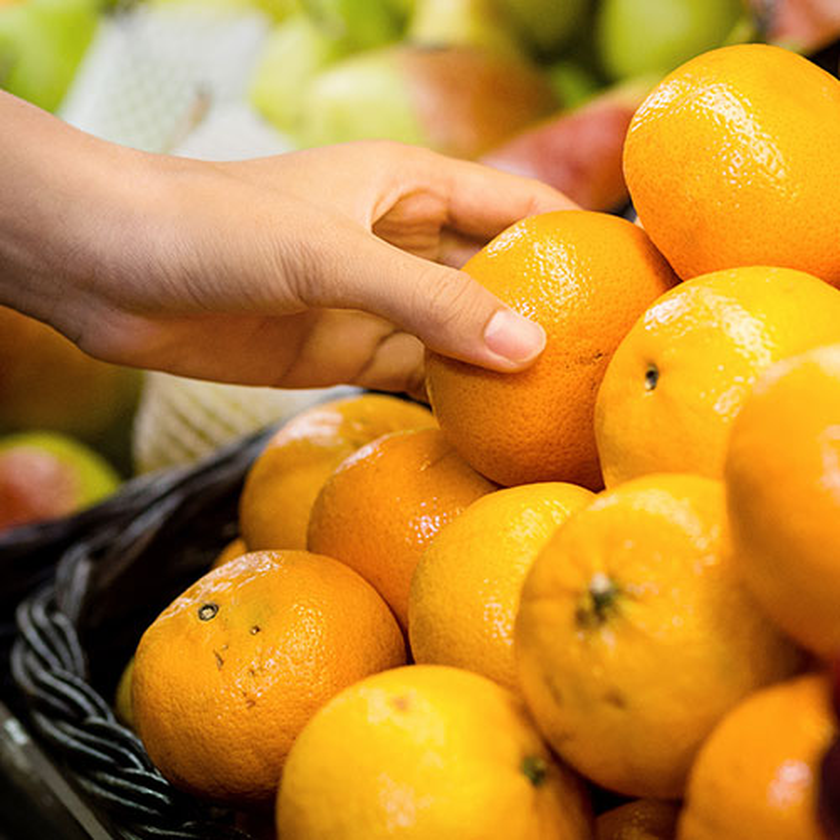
What would you say the width of the single orange at pixel (642, 635) is? ~0.073 m
